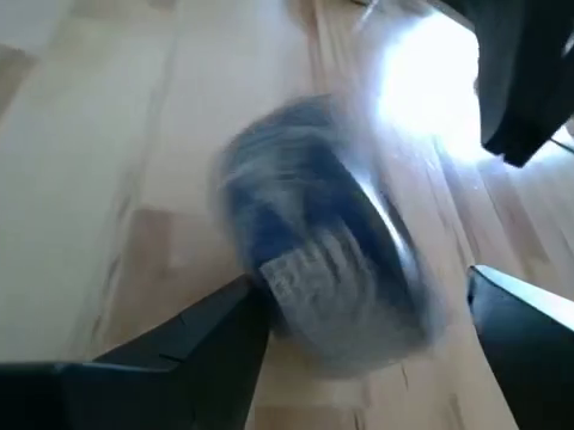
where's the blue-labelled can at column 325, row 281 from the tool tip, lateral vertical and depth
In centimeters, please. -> Left: 1.4 centimeters, then up: 1.0 centimeters, then back: 1.7 centimeters.
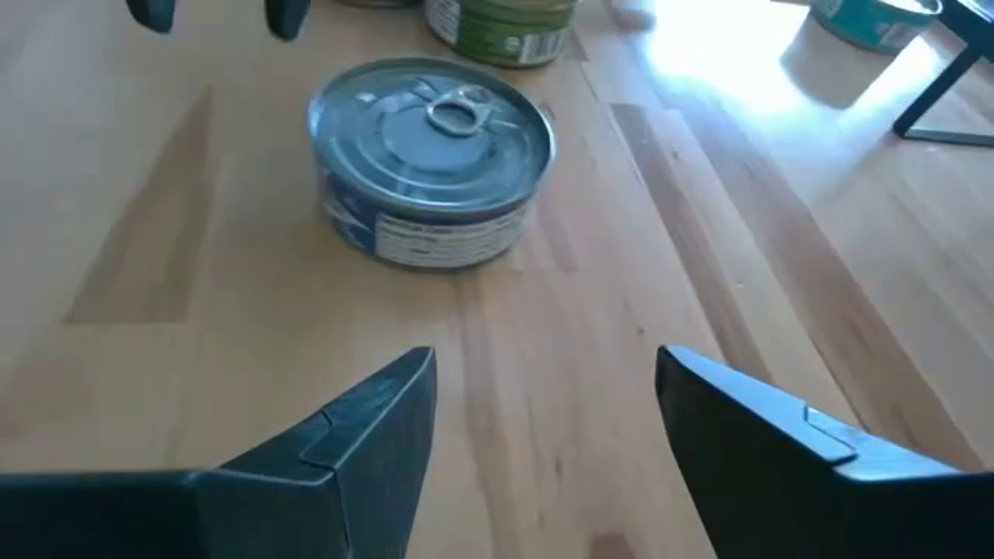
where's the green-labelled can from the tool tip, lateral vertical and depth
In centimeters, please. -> Left: 1.6 centimeters, then up: 8.9 centimeters, then forward: 18.7 centimeters.
